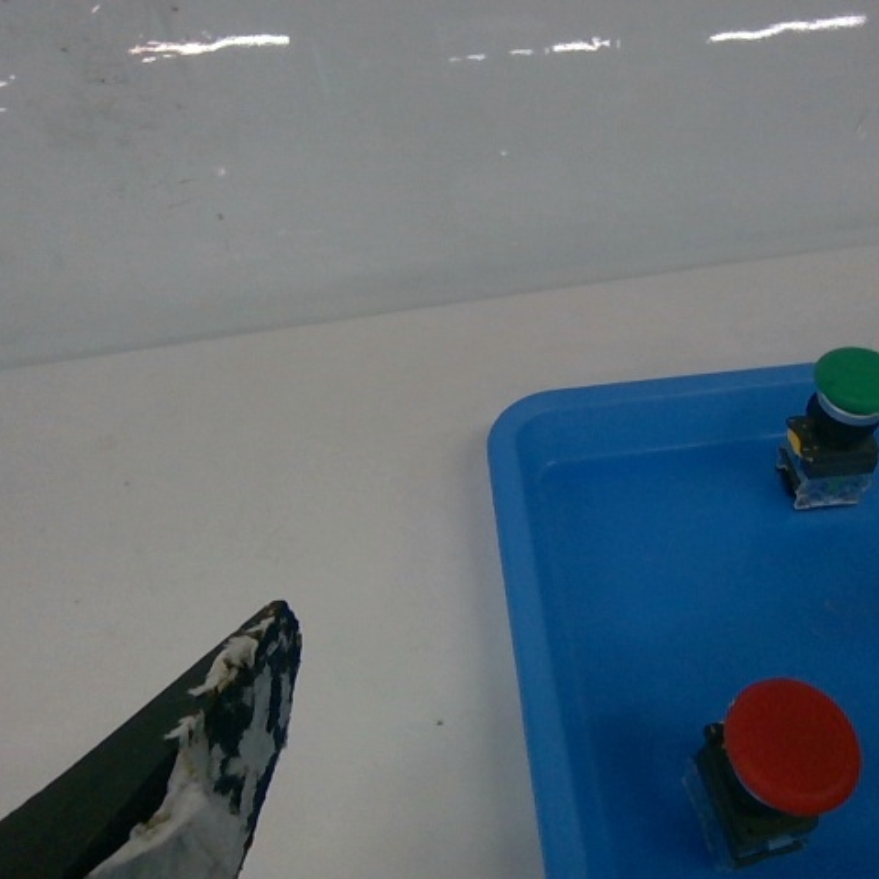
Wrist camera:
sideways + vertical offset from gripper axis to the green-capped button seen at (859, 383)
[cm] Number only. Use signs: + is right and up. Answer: [12.1, -5.8]
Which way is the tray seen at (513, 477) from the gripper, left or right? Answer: left
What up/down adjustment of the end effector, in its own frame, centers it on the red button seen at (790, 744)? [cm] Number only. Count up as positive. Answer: -10.3
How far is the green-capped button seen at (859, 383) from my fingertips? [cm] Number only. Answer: 24.4
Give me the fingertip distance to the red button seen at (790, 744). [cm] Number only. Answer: 13.4
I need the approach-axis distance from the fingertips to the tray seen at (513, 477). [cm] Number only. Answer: 20.6
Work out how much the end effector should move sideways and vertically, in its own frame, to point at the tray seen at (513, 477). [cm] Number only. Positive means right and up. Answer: [-2.3, -10.4]
